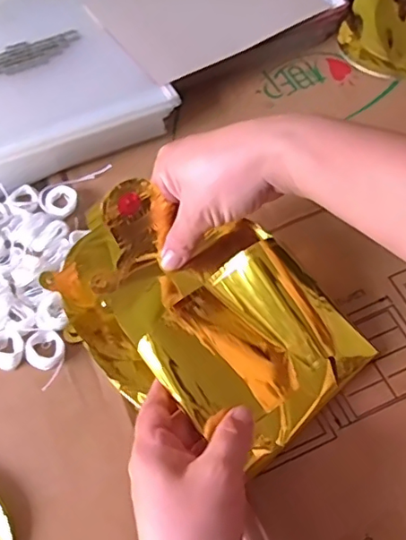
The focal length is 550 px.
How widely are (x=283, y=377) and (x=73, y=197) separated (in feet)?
0.775

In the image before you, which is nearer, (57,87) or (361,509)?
(361,509)

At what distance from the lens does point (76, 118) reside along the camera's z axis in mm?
493

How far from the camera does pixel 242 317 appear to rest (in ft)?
1.258

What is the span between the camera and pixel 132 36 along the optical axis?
0.557m

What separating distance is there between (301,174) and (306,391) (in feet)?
0.476

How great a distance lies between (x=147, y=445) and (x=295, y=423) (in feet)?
0.348

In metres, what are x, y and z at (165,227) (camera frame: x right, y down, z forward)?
(-0.027, -0.029, 0.389)

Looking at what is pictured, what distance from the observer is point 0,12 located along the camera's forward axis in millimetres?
561

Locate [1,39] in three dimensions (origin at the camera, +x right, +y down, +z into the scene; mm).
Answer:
(-198, -225, 549)

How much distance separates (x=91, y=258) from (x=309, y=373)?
0.589 ft

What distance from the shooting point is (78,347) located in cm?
40.4

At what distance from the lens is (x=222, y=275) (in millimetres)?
388

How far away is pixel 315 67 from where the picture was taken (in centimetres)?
56.1

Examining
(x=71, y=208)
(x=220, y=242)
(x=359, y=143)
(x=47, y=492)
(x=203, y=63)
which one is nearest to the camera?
(x=359, y=143)

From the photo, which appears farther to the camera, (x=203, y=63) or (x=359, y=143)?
(x=203, y=63)

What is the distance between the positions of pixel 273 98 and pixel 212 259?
0.213m

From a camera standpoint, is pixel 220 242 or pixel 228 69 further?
pixel 228 69

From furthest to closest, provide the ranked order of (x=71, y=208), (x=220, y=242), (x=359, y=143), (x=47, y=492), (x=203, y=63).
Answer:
(x=203, y=63)
(x=71, y=208)
(x=220, y=242)
(x=47, y=492)
(x=359, y=143)

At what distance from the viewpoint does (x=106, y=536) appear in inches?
13.52

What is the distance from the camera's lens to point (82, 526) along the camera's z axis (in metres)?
0.345

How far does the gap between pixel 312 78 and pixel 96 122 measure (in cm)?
21.7

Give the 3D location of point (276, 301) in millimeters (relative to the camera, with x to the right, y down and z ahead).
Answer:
(50, 22, 383)
